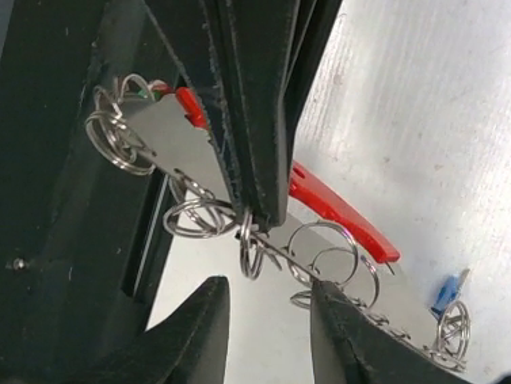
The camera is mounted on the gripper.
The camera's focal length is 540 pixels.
(1) Based on this wrist cam shot, is the blue-capped key at pixel (x=446, y=293) left of where the TCP is now? Return JSON.
Solution: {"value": false}
(2) How far ahead, along the approach direction, is the blue-capped key at pixel (x=446, y=293) from the gripper fingers (mm)? Return JSON.
Solution: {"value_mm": 72}
